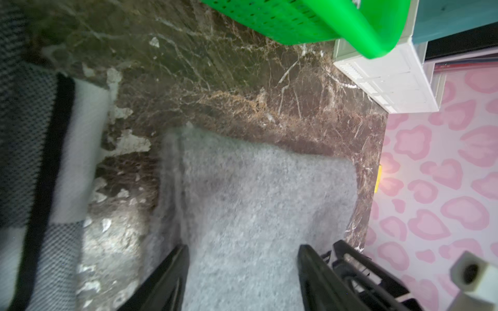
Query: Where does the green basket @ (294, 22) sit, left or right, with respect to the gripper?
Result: right
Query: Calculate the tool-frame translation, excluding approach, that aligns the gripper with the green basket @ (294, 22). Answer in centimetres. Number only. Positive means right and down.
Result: (4.0, -11.4)
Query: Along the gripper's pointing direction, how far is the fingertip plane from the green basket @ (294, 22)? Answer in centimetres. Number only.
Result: 10.5
